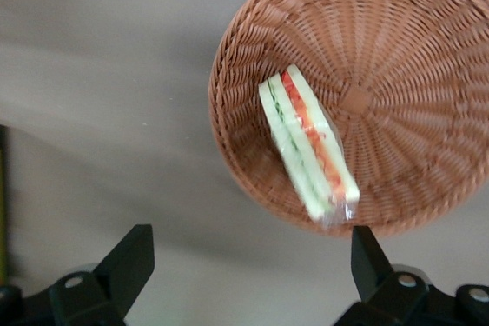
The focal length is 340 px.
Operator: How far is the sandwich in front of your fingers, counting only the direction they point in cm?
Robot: About 13.8 cm, forward only.
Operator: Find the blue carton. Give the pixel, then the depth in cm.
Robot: I don't see a blue carton.
